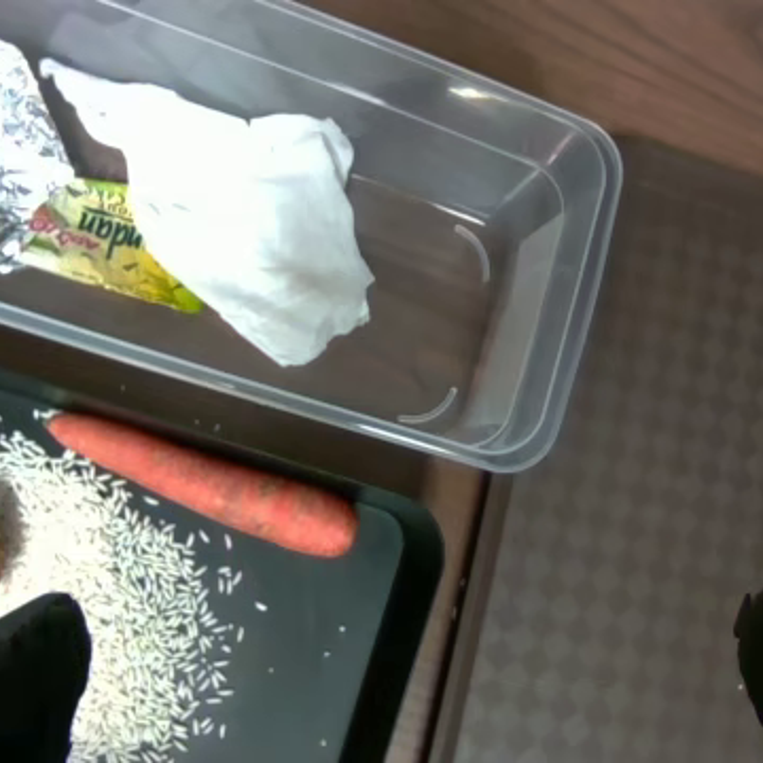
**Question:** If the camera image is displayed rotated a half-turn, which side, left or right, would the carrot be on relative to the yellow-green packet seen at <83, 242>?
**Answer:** Left

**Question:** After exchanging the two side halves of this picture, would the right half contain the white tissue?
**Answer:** Yes

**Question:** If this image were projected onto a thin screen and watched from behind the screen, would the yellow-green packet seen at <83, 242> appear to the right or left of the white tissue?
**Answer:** Right

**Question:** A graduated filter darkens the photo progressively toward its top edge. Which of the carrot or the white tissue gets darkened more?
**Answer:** The white tissue

